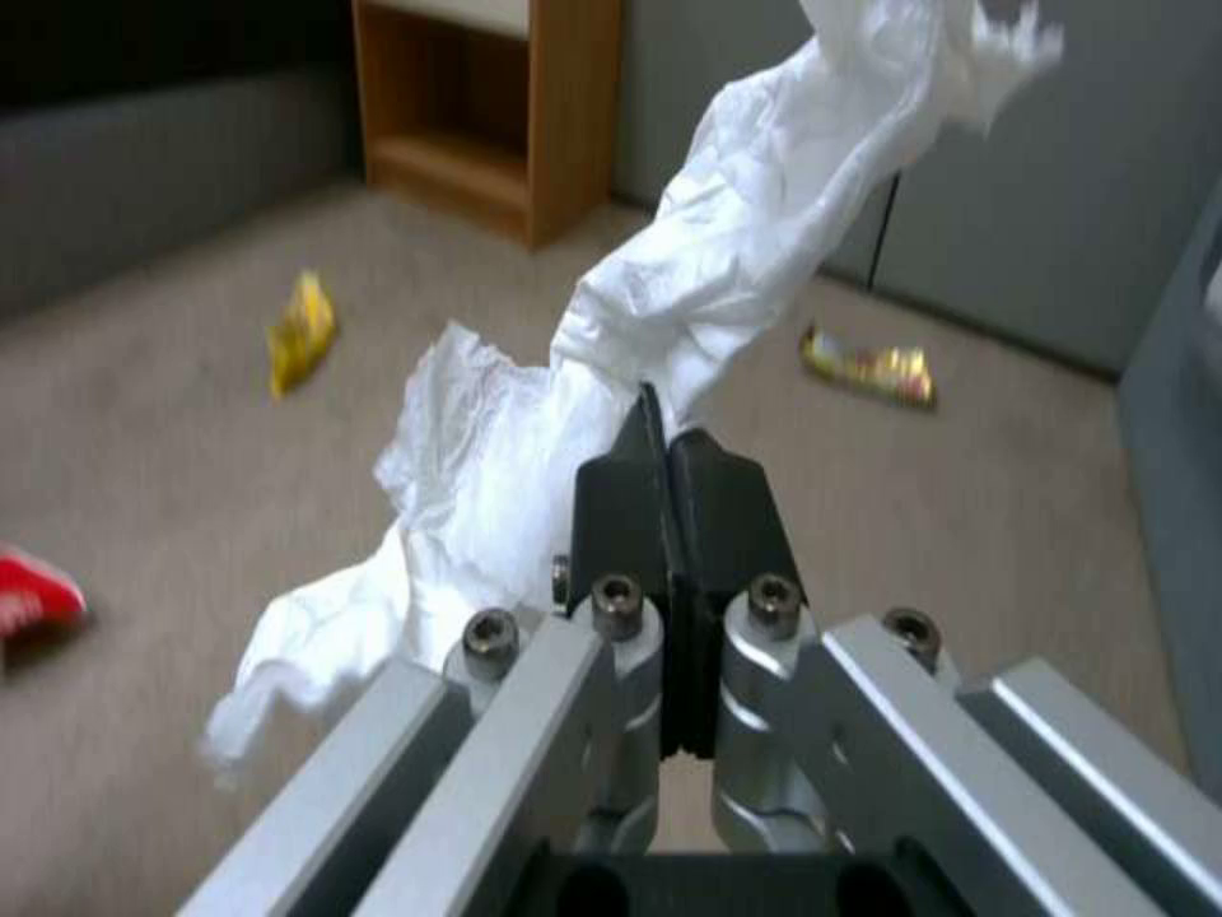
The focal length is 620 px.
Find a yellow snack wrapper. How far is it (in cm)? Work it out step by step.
Position in the image: (303, 335)
Endpoints: (270, 385), (324, 293)
Size in the image = √((324 − 270)² + (385 − 293)²) = 107 px
Real size ≈ 14.0 cm
Distance from the camera = focal length × real size / size in the image = 620 × 14.0 / 107 = 81.1 cm
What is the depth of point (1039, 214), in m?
0.976
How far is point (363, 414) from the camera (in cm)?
76.4
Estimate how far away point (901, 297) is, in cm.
111.1
